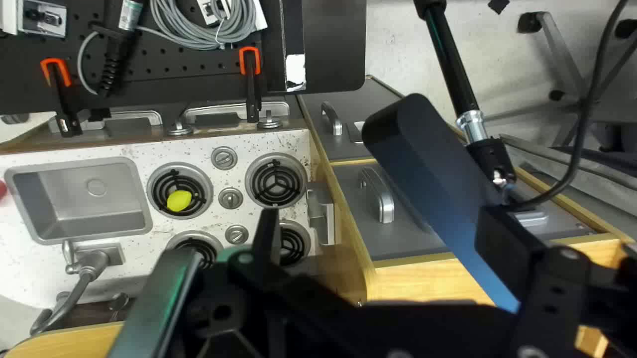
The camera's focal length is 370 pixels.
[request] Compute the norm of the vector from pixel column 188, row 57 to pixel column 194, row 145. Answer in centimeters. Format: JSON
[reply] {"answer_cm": 24.8}
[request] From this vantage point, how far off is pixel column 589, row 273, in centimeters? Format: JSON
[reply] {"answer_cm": 10.9}
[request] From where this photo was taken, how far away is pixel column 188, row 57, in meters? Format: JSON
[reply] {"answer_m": 0.512}
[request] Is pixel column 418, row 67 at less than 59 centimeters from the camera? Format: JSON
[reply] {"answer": false}
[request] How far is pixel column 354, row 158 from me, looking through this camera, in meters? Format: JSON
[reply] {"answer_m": 0.574}
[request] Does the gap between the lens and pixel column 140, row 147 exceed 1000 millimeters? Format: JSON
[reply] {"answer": false}
